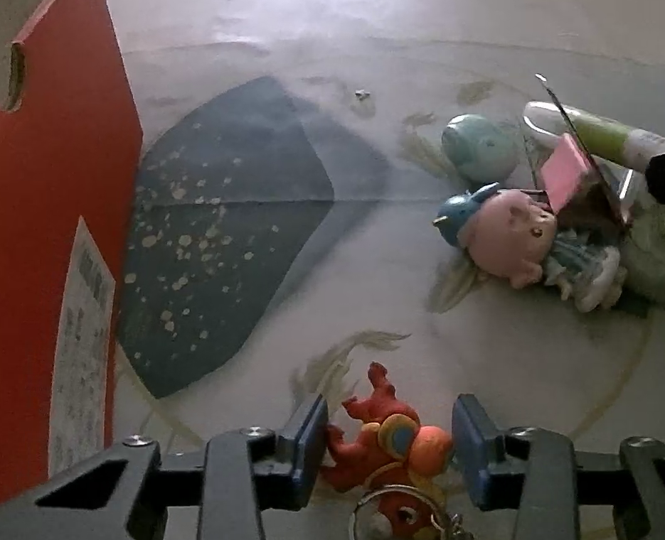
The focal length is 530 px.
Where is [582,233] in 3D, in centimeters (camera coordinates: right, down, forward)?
(9.5, -1.4, 18.8)

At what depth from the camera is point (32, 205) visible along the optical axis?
135 mm

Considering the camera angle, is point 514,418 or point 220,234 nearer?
point 514,418

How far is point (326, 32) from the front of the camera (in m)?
0.324

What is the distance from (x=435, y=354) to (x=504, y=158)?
0.317 feet

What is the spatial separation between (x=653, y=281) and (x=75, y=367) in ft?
0.702

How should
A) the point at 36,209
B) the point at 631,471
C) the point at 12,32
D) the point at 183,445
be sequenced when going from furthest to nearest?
the point at 12,32
the point at 183,445
the point at 36,209
the point at 631,471

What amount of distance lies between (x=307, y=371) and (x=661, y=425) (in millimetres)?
133

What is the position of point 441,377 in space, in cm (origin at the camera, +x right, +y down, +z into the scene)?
(3.8, 3.8, 18.1)

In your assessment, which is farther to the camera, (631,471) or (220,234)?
(220,234)

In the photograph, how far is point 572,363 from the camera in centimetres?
18.1

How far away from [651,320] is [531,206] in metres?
0.073

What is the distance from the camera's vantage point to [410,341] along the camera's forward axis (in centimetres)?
19.0

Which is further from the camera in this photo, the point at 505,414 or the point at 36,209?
the point at 505,414

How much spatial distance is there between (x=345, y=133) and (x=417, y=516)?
184 mm

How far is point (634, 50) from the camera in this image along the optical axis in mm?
323

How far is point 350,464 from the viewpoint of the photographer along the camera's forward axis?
5.73 inches

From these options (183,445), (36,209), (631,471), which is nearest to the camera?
(631,471)

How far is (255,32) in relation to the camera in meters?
0.327

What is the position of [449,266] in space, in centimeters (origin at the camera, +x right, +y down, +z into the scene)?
(4.7, -0.1, 21.0)

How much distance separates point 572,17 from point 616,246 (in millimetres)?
259

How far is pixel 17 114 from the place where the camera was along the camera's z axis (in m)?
0.126

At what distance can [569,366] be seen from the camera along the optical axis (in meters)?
0.181
